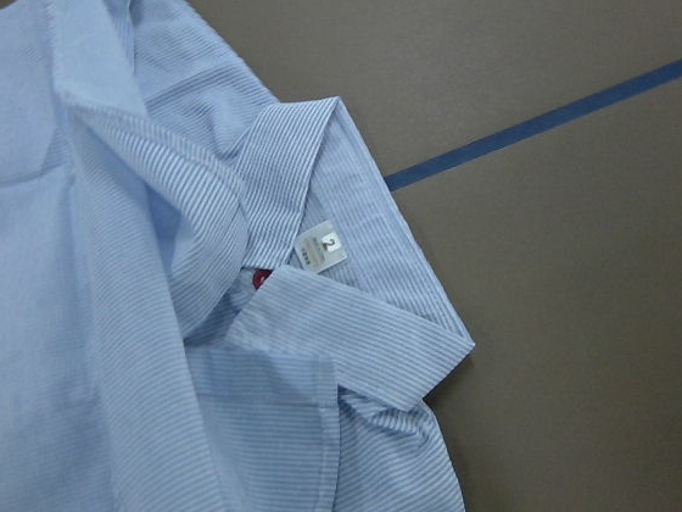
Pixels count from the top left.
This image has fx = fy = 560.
### The point at 165,155 — depth?
[A] 46.2 centimeters [B] 118.7 centimeters [C] 74.1 centimeters [D] 28.8 centimeters
D

### The point at 627,113 — depth?
[A] 30.4 centimeters [B] 18.0 centimeters
A

### The point at 267,259 — depth?
[A] 14.3 centimeters [B] 29.6 centimeters
B

### The point at 11,346 — depth?
[A] 63.8 centimeters [B] 31.0 centimeters [C] 91.6 centimeters [D] 44.4 centimeters
B

### The point at 183,77 — depth?
[A] 55.3 centimeters [B] 35.4 centimeters
B

### The point at 478,400 — depth?
[A] 26.7 centimeters [B] 47.7 centimeters [C] 15.0 centimeters [D] 85.3 centimeters
A

